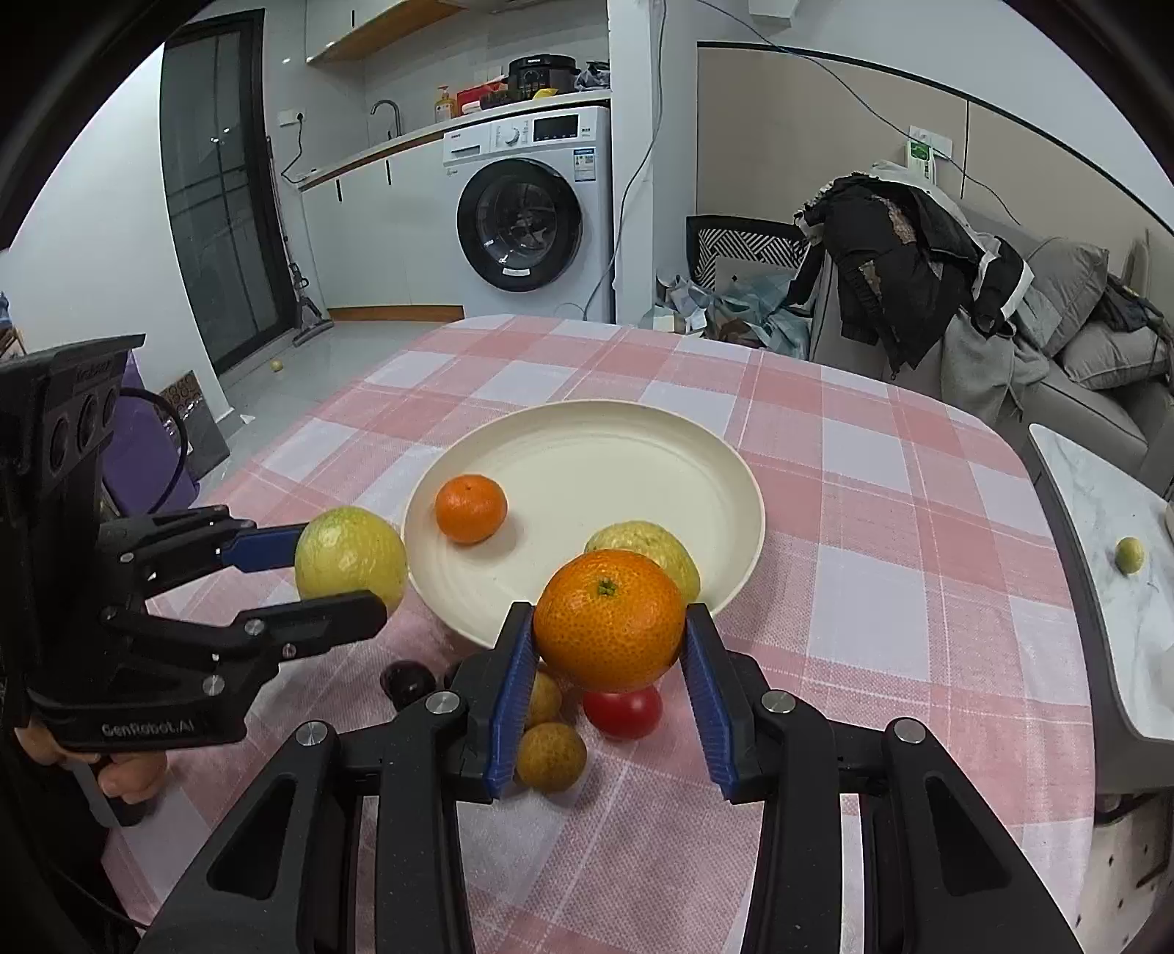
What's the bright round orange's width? Close to 3.7 centimetres.
